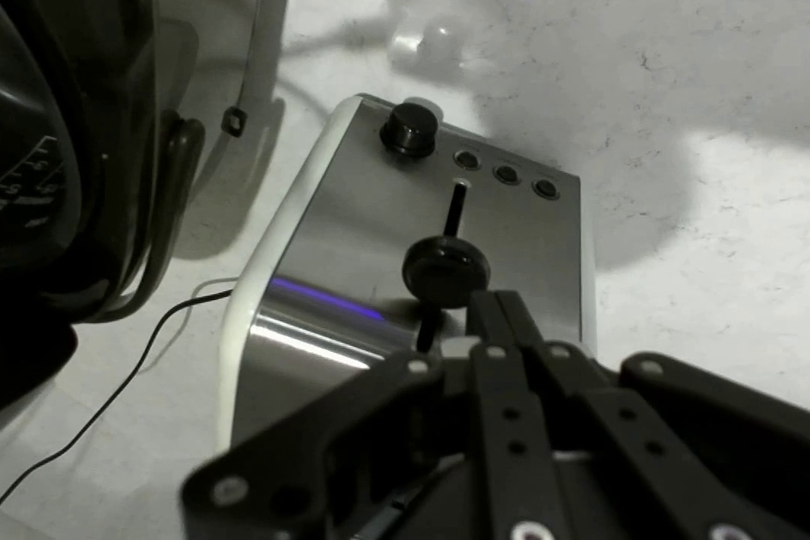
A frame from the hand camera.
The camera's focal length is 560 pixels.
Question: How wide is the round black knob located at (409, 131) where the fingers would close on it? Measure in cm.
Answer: 2.5

